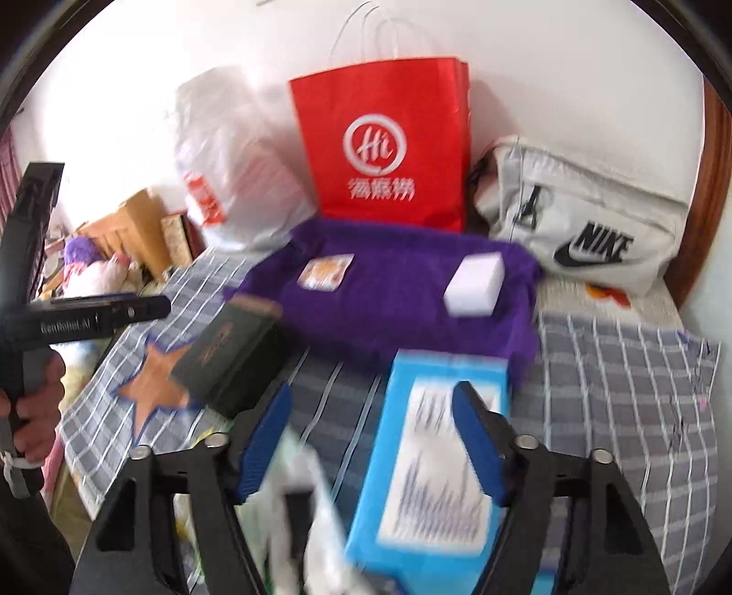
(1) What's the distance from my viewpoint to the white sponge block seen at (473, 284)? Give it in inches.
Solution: roughly 11.0 in
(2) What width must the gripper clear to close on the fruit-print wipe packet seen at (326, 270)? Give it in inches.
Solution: roughly 2.6 in
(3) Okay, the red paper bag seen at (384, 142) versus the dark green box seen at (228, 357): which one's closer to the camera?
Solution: the dark green box
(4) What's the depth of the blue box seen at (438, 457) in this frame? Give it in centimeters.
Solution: roughly 15.6 cm
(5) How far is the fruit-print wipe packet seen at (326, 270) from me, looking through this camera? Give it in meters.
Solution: roughly 0.383 m
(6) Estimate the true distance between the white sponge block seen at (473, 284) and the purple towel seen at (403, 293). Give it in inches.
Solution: roughly 3.6 in
